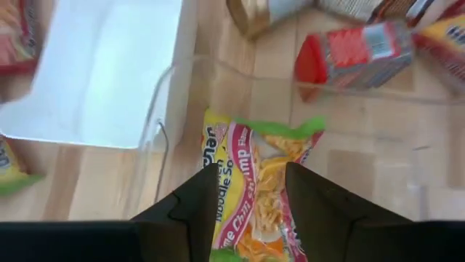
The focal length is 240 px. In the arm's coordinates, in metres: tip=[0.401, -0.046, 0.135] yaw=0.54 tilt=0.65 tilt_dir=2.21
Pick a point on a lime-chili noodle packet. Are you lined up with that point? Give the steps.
Lime-chili noodle packet: at (256, 192)
Going straight down, the gripper lands at: (254, 187)
Offset right in the image ≈ 0.002 m
Offset up in the image ≈ -0.005 m
Image right, in the arm's axes = (cos(yaw), sin(yaw)) = (cos(0.54), sin(0.54)) = (0.858, 0.514)
Image up, in the arm's axes = (-sin(yaw), cos(yaw)) = (-0.514, 0.858)
Move = offset right * image right + offset up * image up = 0.002 * (0.858, 0.514) + (-0.005) * (-0.514, 0.858) = (0.004, -0.003) m
New position = tip + move = (0.401, -0.046) + (0.004, -0.003) = (0.405, -0.049) m
Length of the move = sqrt(0.004^2 + (-0.003)^2) = 0.005 m
Lined up (within 0.02 m)? 0.005 < 0.02, so yes
